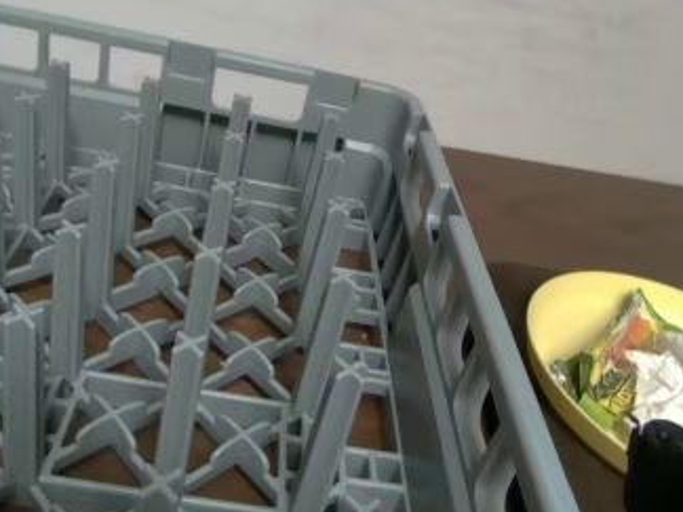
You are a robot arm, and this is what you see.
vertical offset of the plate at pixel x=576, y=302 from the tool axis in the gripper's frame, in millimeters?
down 160
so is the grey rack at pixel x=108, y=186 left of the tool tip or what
Yes.
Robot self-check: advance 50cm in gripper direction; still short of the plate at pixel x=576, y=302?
No.
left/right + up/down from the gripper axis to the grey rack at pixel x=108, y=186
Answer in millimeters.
left 83; down 51
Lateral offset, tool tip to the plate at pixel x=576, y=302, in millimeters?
right 179
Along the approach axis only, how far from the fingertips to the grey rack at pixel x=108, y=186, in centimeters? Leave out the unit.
21.8
